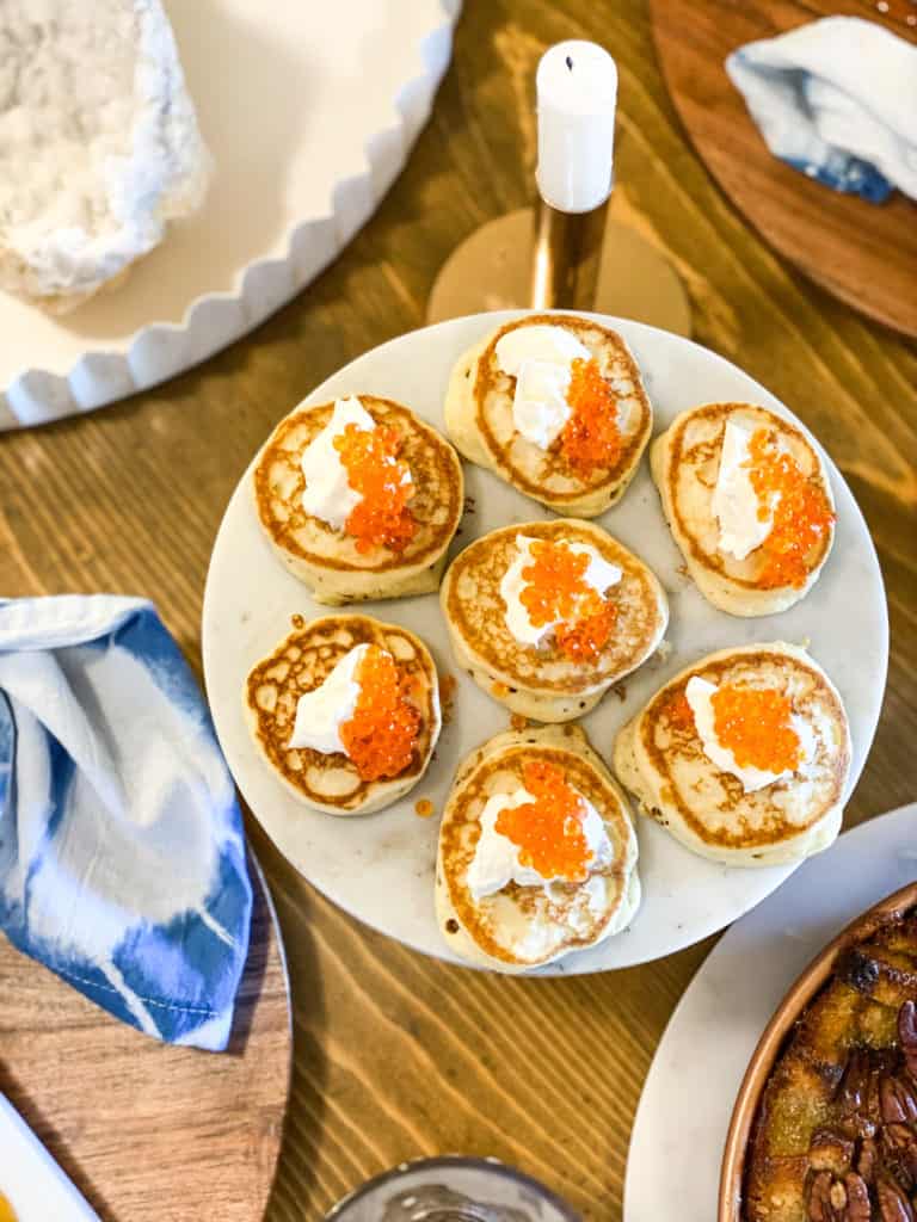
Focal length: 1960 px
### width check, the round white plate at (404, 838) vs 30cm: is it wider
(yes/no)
no

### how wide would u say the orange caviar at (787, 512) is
I'd say 2.4cm.

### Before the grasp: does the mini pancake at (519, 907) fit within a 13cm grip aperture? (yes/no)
yes

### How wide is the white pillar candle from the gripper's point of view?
Close to 2.5cm.

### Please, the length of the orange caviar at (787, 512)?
About 5.6cm, I think.

